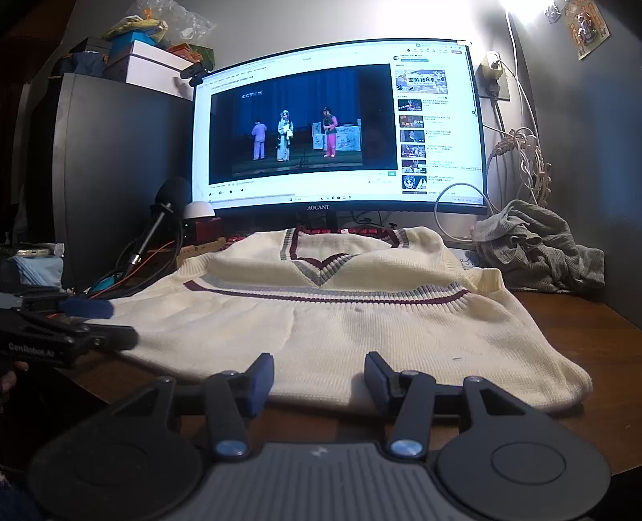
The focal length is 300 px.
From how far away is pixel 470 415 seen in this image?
6.5 cm

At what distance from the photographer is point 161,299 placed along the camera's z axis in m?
0.288

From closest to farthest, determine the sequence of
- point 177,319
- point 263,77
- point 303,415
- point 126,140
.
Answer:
point 303,415, point 177,319, point 126,140, point 263,77

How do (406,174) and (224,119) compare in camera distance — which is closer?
(406,174)

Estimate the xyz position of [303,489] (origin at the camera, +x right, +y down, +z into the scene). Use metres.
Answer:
(-0.003, 0.036, 0.045)

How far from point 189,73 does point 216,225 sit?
1.311ft

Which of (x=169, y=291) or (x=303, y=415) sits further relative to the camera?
(x=169, y=291)

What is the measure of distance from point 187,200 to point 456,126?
1.743 feet

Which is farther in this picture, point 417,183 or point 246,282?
point 417,183

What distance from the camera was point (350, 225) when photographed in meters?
0.589

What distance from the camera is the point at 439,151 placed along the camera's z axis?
0.455 meters

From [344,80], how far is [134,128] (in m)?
0.432

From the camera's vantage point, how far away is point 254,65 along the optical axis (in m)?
0.501

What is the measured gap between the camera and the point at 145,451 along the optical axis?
49 mm

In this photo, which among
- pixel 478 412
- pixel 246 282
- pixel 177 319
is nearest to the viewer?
pixel 478 412

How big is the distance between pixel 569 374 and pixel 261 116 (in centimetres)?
63.1

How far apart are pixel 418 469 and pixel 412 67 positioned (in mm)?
606

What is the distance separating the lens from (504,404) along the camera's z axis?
68mm

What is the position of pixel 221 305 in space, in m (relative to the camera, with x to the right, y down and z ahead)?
(-0.096, 0.015, 0.278)

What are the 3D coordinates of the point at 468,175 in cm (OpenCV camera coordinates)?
(25.8, -20.1, 45.1)

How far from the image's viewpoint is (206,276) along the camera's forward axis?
374 millimetres

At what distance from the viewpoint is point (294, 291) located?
0.325 meters
